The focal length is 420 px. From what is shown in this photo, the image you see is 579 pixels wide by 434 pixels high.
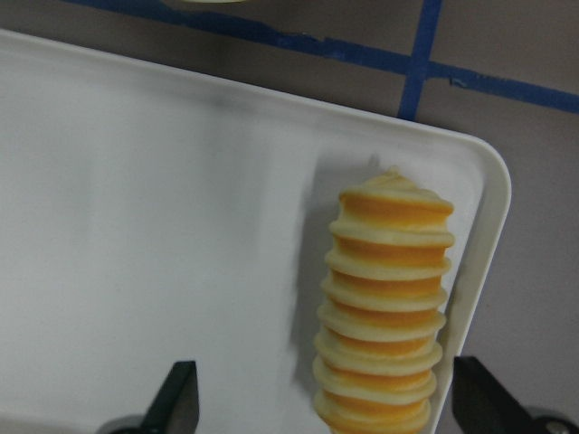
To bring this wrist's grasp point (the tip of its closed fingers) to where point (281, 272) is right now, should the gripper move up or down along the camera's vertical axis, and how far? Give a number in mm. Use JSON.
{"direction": "up", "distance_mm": 26}

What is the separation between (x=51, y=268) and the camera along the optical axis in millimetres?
233

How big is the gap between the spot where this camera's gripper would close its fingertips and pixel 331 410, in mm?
68

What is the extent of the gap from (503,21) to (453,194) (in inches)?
3.69

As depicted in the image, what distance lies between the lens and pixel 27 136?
21.7 cm

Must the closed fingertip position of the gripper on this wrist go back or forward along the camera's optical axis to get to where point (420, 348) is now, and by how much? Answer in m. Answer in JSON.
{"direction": "forward", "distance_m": 0.052}

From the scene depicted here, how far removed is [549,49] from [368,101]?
10.1 centimetres

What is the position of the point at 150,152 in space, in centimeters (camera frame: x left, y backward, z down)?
(7.4, -22.3, -3.4)

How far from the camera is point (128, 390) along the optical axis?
25.1 centimetres

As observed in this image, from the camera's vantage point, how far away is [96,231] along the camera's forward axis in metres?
0.230

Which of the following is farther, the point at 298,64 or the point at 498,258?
the point at 498,258

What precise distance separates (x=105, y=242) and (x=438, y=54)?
0.675 feet

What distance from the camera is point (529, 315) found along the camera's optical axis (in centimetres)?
25.8

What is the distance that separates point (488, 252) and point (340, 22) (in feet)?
0.490

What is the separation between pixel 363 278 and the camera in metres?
0.205

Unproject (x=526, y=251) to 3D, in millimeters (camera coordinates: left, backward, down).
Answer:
(-139, -249, 21)

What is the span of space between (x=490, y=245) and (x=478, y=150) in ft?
0.178

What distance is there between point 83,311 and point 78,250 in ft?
0.118

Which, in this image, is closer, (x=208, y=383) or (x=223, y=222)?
(x=223, y=222)

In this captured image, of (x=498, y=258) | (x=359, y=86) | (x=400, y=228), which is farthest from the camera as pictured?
(x=498, y=258)

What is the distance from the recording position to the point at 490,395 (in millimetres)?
118

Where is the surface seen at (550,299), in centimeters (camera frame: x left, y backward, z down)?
(-15.8, -25.6, 5.1)

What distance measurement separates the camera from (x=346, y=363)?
0.208 meters

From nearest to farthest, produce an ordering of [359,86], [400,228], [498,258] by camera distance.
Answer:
[400,228]
[359,86]
[498,258]

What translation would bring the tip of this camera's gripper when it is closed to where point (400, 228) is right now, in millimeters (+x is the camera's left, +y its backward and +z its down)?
(-40, -39, -52)

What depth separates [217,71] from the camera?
217 millimetres

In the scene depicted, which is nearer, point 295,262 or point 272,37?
point 272,37
